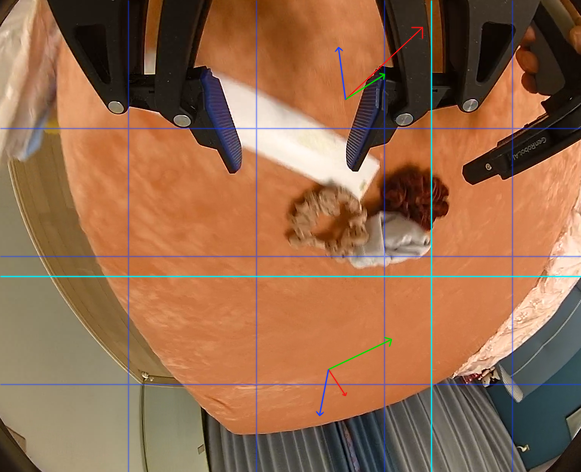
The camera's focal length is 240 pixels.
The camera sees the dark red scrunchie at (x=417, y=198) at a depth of 20.4 cm.
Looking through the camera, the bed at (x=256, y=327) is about 31.1 cm away.
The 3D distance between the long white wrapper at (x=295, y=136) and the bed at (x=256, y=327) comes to 25.1 cm.
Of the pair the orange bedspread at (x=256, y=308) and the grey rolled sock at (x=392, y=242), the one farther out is the orange bedspread.
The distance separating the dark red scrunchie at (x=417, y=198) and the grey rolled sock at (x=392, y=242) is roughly 5.1 cm.
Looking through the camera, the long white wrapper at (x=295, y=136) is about 17.9 cm away.
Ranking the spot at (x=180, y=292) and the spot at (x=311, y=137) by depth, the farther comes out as the spot at (x=180, y=292).
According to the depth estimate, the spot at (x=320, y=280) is 28.0 cm from the camera.
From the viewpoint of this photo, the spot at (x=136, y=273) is 22.6 cm away.
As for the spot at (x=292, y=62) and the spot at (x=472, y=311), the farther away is the spot at (x=472, y=311).
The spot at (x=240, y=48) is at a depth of 13.0 cm.
